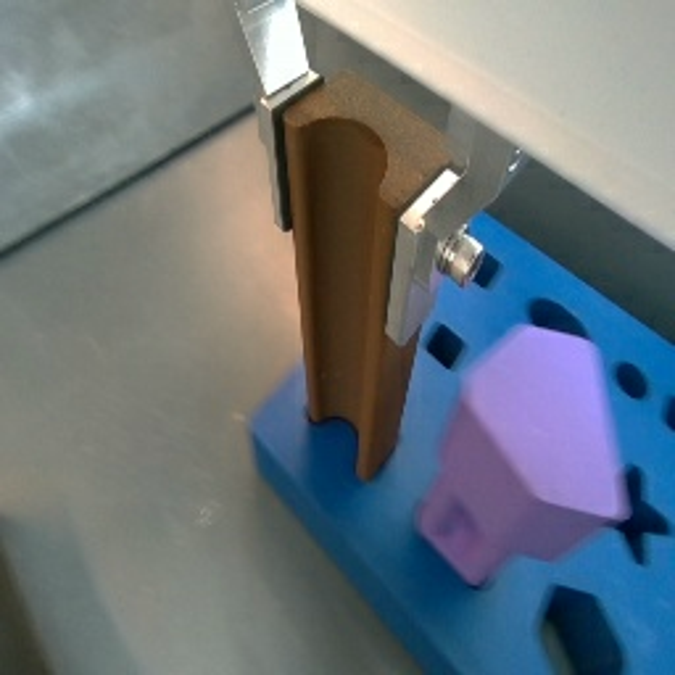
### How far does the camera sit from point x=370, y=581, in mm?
222

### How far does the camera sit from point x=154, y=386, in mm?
309

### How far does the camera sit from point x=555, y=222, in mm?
349

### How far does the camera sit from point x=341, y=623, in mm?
243

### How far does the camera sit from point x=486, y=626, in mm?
201

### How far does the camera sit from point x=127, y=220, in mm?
386

